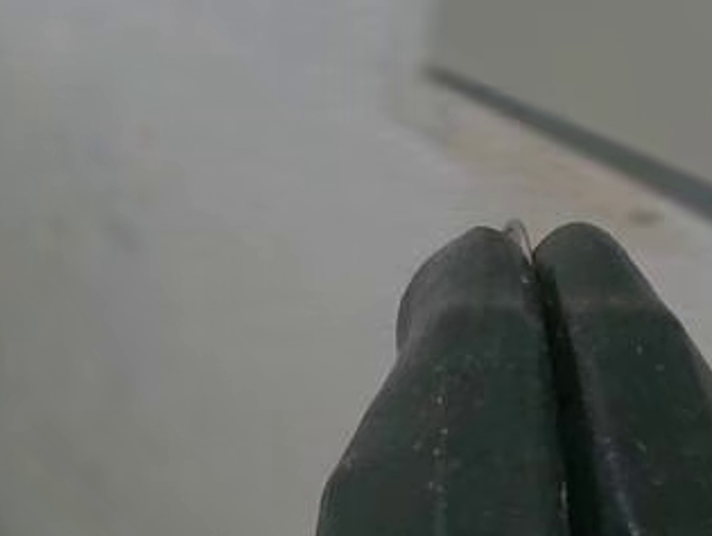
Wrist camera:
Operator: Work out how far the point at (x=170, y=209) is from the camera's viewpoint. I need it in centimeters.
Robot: About 46.3 cm.
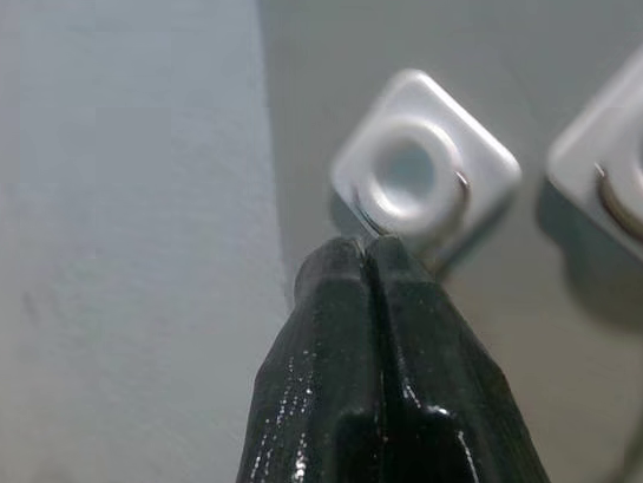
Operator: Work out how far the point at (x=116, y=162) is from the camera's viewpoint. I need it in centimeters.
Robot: About 22.7 cm.
